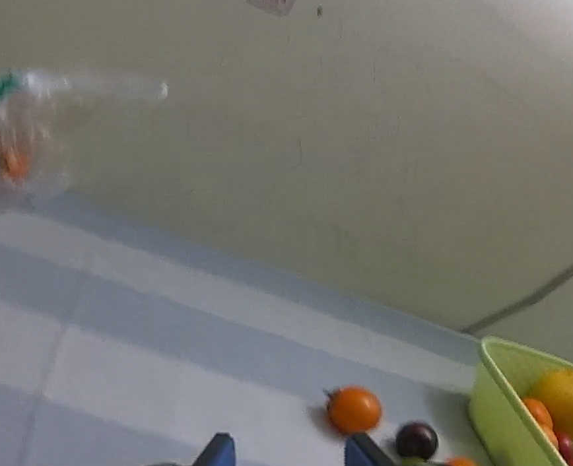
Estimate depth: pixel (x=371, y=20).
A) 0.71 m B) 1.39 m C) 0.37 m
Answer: C
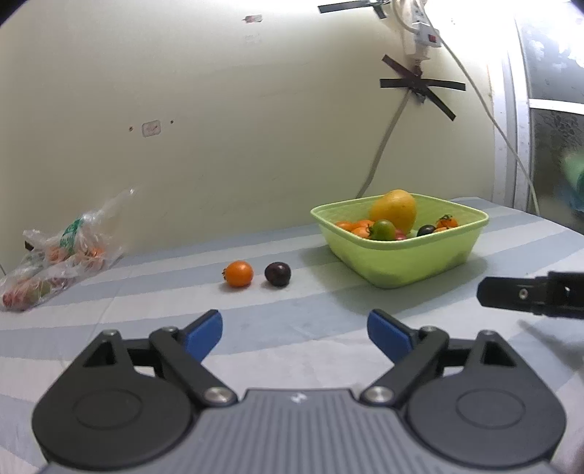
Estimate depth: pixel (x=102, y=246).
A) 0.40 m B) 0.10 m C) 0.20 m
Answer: A
